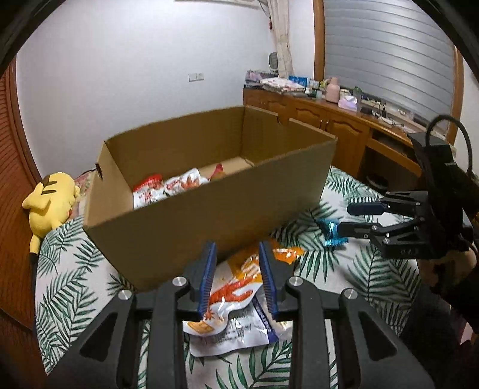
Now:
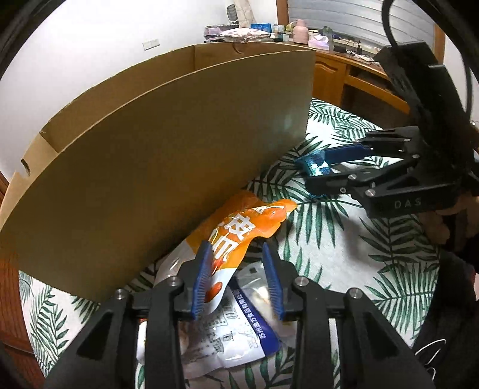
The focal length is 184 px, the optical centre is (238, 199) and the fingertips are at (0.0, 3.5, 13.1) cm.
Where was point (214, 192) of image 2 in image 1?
[246, 232]
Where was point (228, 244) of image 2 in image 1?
[256, 267]
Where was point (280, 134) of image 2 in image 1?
[300, 199]
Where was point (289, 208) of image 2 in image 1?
[299, 253]
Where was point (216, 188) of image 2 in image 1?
[247, 228]
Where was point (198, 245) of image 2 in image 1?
[234, 266]
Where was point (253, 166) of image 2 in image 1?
[277, 218]
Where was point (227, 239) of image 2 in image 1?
[256, 265]
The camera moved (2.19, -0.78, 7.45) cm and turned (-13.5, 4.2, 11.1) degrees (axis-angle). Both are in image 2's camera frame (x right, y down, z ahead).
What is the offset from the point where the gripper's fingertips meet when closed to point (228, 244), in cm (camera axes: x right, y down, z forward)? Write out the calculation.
In image 1: (256, 267)
Lens distortion: too large to triangulate
Depth by eye ≈ 12.8 cm
Right of the camera = (x - centre x) * depth / focal length = (228 - 238) * 12.8 / 184 = -0.7 cm
Down from the camera = (y - centre y) * depth / focal length = (244 - 199) * 12.8 / 184 = 3.1 cm
From the fingertips = (right, down, depth) - fingertips = (-0.7, 3.1, 12.8) - (0.0, 3.5, 13.1) = (-0.7, -0.4, -0.3) cm
Would closing now pinch that exact spot? yes
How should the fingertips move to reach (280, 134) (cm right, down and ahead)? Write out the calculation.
In image 1: (300, 199)
Lens distortion: too large to triangulate
Depth by eye ≈ 17.2 cm
Right of the camera ≈ 4.2 cm
Down from the camera ≈ -6.5 cm
From the fingertips = (right, down, depth) - fingertips = (4.2, -6.5, 17.2) - (0.0, 3.5, 13.1) = (4.2, -10.0, 4.1) cm
Would closing now pinch that exact spot? no
